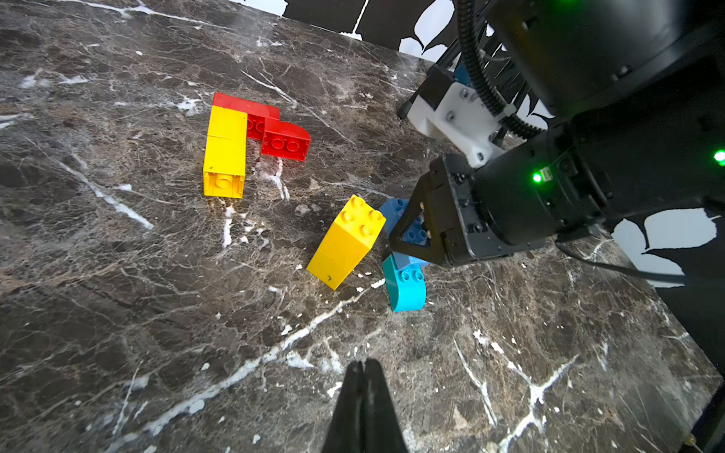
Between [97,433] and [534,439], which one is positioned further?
[534,439]

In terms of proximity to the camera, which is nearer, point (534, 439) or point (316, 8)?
point (534, 439)

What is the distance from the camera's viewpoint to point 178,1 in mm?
363

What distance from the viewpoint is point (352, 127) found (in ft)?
1.252

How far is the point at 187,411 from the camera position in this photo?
6.68 inches

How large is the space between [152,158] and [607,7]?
1.004 ft

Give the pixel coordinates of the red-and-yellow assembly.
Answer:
(226, 148)

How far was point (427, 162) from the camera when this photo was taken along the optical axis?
1.360 ft

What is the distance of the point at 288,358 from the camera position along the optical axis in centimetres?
20.7

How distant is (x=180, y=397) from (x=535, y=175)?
9.56 inches

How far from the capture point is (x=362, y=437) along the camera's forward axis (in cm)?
6.7

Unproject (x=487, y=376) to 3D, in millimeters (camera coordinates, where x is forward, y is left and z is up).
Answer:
(270, -119, -135)

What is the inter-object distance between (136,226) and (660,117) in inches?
12.24

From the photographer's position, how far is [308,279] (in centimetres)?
24.4

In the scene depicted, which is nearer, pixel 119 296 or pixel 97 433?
pixel 97 433

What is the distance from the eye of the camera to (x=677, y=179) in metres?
0.114

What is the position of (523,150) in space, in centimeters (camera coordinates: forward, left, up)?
(16.1, -9.4, 4.2)

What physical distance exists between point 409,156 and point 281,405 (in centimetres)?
32.5
